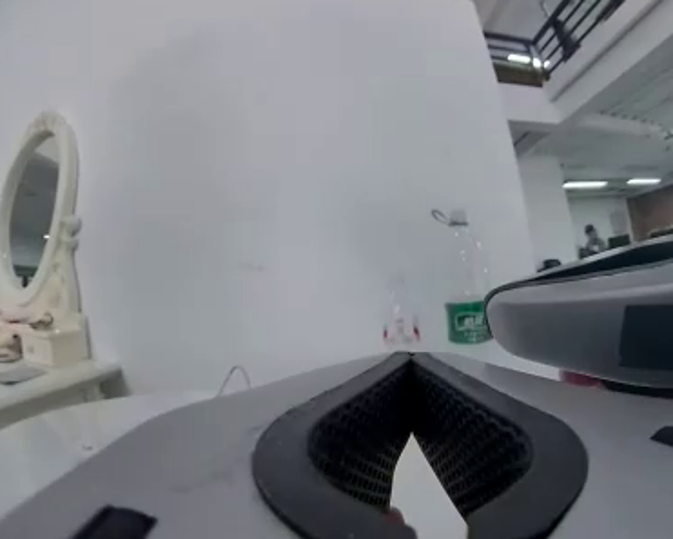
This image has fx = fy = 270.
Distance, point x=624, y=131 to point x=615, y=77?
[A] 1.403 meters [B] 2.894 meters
[A] 1.403 meters
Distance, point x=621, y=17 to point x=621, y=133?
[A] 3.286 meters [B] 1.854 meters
[B] 1.854 meters
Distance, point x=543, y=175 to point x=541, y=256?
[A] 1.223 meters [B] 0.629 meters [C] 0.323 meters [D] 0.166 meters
[A] 1.223 meters
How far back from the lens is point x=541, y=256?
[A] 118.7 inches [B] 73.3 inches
[A] 118.7 inches
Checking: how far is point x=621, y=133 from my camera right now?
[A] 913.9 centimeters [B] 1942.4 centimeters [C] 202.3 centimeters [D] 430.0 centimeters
[C] 202.3 centimeters
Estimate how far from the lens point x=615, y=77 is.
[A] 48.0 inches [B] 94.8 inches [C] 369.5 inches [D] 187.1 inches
[A] 48.0 inches
